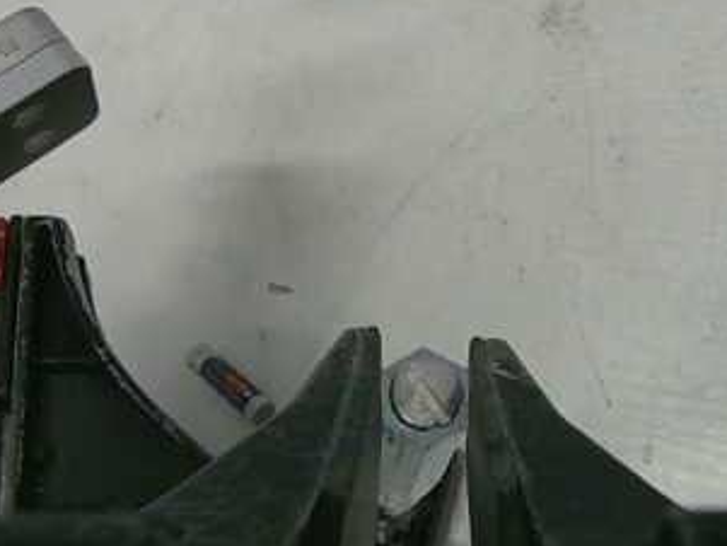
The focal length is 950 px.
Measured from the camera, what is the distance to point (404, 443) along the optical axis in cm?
13.7

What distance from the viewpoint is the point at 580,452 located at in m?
0.096

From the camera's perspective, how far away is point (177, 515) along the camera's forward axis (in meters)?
0.080

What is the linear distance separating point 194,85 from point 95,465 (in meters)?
0.198

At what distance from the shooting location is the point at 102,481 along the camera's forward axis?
0.820 ft

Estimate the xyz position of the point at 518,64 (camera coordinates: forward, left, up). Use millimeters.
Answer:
(291, -48, 65)

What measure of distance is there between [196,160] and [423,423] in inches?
10.63

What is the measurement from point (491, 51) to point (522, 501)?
0.778 feet

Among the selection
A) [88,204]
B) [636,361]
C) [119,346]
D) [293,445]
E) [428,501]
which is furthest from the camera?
[88,204]

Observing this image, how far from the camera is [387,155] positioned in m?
0.316

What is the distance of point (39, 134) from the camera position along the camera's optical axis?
0.279 meters

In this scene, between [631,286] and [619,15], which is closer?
[631,286]

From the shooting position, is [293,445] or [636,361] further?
[636,361]

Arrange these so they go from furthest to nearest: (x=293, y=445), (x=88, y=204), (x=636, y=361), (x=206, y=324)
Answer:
1. (x=88, y=204)
2. (x=206, y=324)
3. (x=636, y=361)
4. (x=293, y=445)

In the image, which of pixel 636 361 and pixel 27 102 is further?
pixel 27 102

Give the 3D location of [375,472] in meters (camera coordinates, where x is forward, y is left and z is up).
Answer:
(0.115, -0.002, -0.024)

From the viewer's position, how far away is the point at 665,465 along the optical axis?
8.81 inches

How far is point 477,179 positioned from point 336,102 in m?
0.076

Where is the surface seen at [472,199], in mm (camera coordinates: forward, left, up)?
(287, -33, 22)

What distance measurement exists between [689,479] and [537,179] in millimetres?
97

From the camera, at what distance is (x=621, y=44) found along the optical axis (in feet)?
0.879

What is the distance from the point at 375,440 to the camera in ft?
0.375

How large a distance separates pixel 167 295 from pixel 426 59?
0.441ft
